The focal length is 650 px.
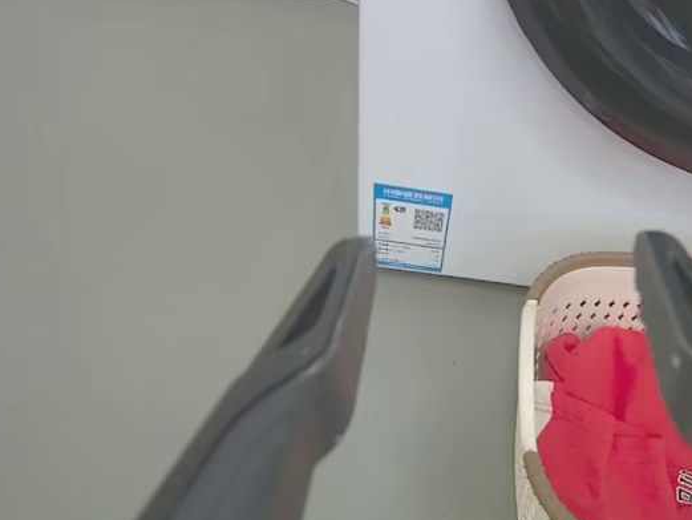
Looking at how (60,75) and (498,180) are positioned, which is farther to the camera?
(60,75)

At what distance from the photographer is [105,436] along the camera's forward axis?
1.867 feet

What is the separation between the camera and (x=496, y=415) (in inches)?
21.60

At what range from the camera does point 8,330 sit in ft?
2.09

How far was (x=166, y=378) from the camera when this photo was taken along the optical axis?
0.60m

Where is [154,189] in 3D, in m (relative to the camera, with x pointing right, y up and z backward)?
(-0.193, 0.077, -0.735)

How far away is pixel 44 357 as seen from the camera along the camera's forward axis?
0.62 metres

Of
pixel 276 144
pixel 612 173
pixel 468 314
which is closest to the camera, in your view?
pixel 612 173

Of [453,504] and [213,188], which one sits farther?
[213,188]

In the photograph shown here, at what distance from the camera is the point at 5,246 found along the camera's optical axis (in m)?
0.69

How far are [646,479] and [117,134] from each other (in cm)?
64.9

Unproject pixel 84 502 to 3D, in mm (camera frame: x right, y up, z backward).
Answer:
(-177, -166, -538)

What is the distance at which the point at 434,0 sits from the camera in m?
0.40

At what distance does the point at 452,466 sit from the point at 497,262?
0.18 meters

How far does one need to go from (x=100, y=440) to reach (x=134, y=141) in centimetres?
34.4

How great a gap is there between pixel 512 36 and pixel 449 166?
0.13 metres

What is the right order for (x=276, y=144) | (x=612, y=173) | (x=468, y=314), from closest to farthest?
(x=612, y=173)
(x=468, y=314)
(x=276, y=144)

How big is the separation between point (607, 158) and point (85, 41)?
71.6cm

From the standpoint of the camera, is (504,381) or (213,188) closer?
(504,381)

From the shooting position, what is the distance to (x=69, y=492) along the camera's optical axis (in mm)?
542

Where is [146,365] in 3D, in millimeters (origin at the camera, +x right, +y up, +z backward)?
(-158, -83, -606)

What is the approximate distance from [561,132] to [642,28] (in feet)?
0.36

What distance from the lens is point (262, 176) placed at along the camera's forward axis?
0.74 metres
